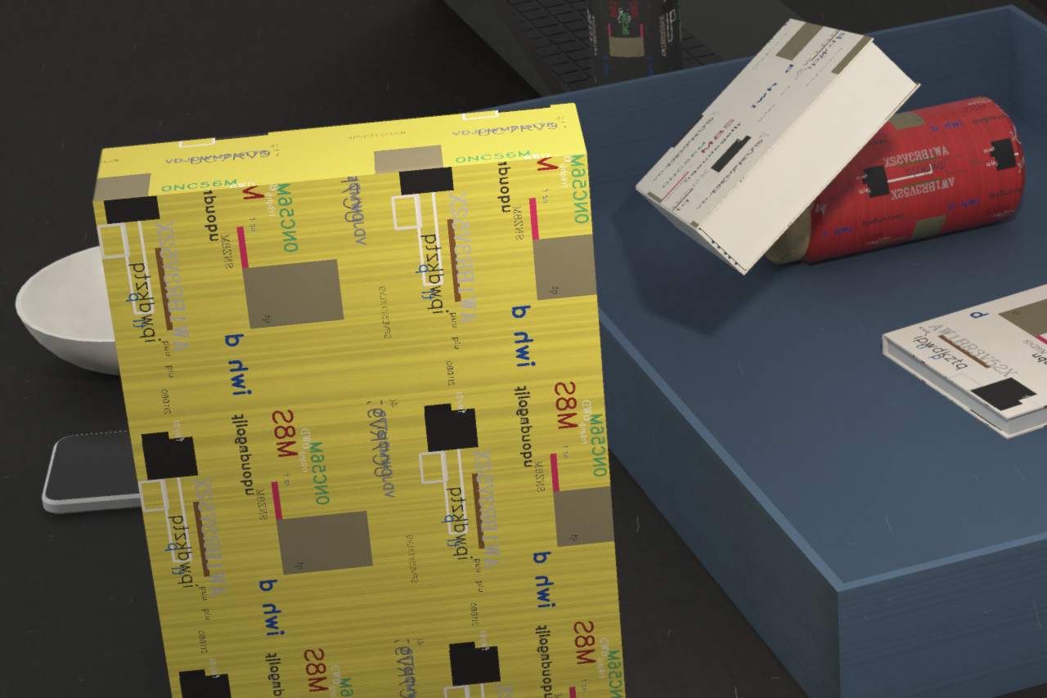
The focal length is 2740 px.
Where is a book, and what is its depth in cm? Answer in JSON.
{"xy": [775, 139], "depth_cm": 142.0}
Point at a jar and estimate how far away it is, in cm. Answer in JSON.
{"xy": [914, 183], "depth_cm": 159.2}
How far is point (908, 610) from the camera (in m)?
1.180
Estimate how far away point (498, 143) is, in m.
1.054
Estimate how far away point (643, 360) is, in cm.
136.9
